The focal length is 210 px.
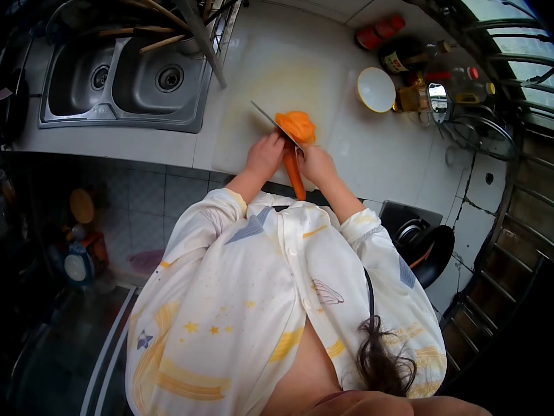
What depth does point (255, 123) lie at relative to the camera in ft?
1.690

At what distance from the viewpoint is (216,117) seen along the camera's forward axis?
50.5 centimetres

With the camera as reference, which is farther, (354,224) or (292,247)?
(354,224)

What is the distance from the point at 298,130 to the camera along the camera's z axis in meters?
0.508

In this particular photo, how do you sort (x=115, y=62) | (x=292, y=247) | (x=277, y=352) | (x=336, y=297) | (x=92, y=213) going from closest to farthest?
(x=277, y=352)
(x=336, y=297)
(x=292, y=247)
(x=115, y=62)
(x=92, y=213)

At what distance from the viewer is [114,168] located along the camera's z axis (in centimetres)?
110.1

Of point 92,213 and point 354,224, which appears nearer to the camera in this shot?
point 354,224

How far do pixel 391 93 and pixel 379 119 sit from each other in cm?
10.1

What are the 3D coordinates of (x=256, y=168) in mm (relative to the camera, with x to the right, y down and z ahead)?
(-44, -85, 449)

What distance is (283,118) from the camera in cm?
49.7

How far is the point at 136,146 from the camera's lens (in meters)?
0.497

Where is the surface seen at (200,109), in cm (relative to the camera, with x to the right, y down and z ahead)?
(-19.9, -26.1, 49.1)

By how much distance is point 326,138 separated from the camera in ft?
1.848

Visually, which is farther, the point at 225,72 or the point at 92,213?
the point at 92,213

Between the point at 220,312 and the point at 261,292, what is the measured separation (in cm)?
4.8

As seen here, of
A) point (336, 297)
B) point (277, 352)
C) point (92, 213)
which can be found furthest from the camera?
point (92, 213)

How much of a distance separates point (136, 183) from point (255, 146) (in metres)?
1.140

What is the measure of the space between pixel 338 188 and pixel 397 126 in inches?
15.20

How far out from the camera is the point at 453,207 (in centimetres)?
73.3

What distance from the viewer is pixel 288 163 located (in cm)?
52.2

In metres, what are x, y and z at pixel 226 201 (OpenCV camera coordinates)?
(-0.084, -0.010, 0.349)

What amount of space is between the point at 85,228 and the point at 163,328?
147.9 centimetres

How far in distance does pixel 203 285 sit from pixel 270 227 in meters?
0.169
